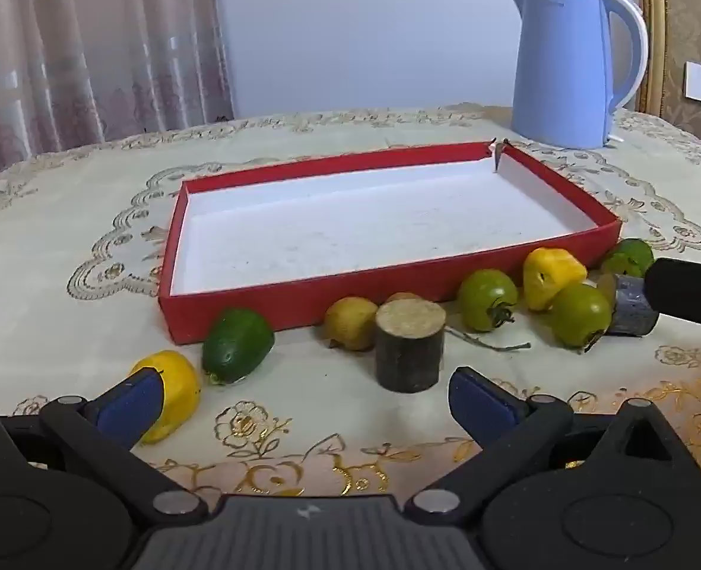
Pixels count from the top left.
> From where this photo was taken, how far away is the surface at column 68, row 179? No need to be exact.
51 cm
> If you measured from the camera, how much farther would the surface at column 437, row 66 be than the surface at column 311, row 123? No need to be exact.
53 cm
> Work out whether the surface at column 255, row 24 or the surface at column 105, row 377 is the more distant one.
the surface at column 255, row 24
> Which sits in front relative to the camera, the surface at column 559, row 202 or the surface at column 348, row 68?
the surface at column 559, row 202
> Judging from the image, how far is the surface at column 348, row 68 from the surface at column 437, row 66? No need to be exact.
27 cm
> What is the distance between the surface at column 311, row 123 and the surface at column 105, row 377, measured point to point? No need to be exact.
52 cm
